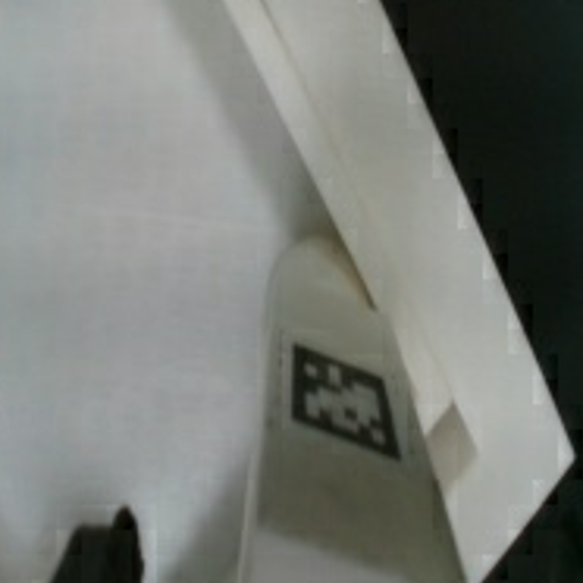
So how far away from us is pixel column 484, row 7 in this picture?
Approximately 5.6 in
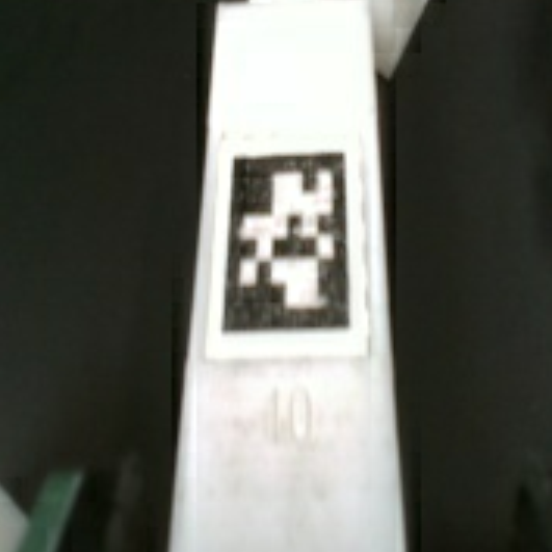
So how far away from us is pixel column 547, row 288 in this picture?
Approximately 4.0 in
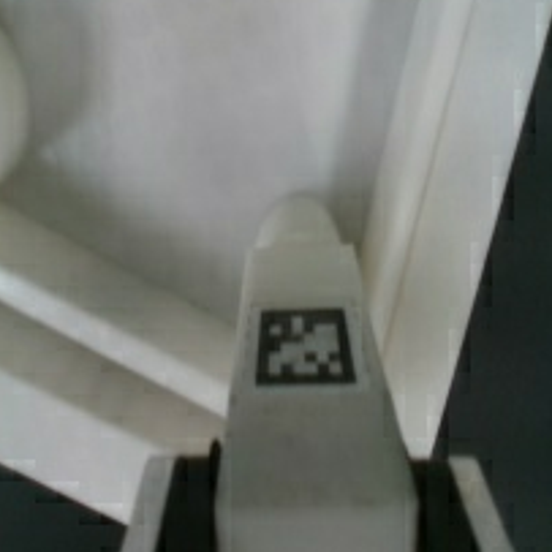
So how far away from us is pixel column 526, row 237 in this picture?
Approximately 6.1 in
